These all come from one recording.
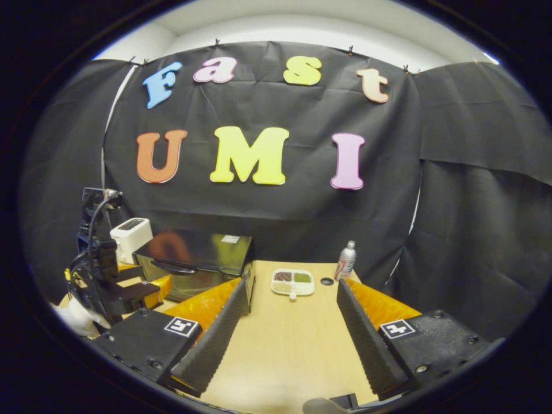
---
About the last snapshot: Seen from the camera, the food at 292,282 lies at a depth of 64.6 cm.
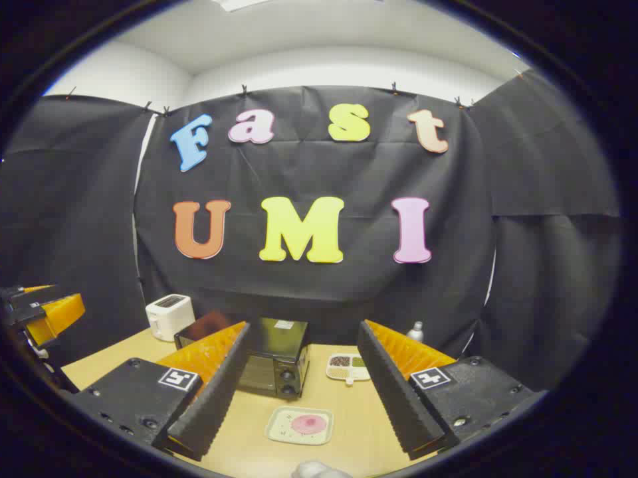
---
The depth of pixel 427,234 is 78.3 cm.
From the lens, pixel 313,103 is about 87.0 cm away.
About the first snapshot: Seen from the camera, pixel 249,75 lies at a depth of 70.3 cm.
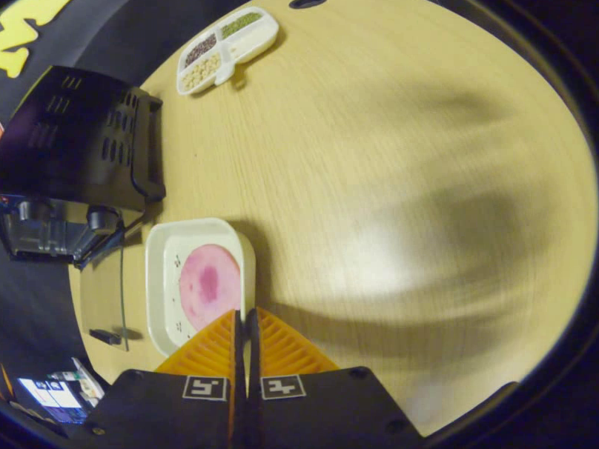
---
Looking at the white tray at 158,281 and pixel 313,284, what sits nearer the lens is pixel 313,284.
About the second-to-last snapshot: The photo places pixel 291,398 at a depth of 43.0 cm.
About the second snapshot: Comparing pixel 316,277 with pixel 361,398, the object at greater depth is pixel 316,277.
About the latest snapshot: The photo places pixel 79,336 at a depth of 50.3 cm.
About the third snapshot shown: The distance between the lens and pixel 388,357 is 11.9 cm.
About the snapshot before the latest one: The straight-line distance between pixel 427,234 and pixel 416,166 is 33.3 cm.
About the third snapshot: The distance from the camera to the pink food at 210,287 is 16.4 cm.
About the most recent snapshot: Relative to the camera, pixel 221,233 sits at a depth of 16.9 cm.
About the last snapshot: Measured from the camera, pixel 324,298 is 14.4 cm away.
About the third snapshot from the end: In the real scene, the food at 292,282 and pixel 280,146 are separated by 64.3 cm, point to point.
